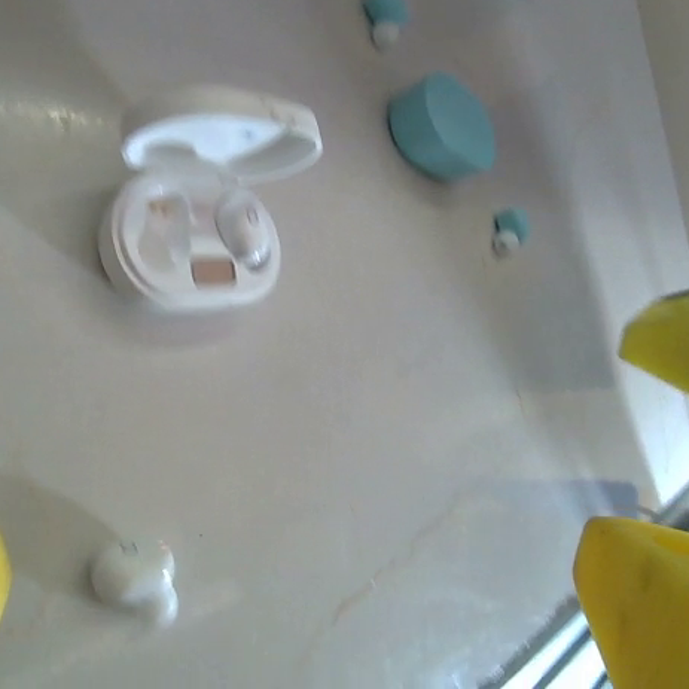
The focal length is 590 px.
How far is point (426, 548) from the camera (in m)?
0.248
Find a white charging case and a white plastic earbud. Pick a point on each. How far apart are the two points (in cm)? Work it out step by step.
White charging case: pixel (198, 142), depth ~ 15.8 cm
White plastic earbud: pixel (133, 573), depth ~ 14.9 cm
Offset across the image ~ 11.4 cm
Depth offset = 15.8 - 14.9 = 0.9 cm
Straight-line distance = sqrt(offset across the image**2 + depth offset**2) = sqrt(11.4**2 + 0.9**2) = 11.4 cm
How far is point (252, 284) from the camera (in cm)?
18.3
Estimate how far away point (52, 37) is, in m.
0.170
